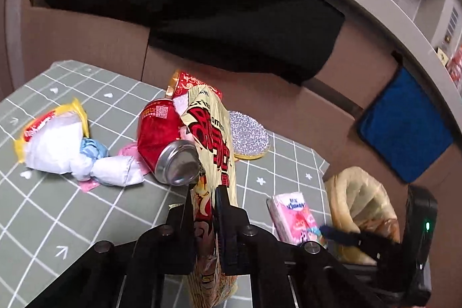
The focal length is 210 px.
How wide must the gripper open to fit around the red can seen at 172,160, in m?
I'd put it at 0.048 m.

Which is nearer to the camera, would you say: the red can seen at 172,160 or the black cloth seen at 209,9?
The red can, I think.

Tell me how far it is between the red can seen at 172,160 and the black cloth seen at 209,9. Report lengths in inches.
approx 9.5 in

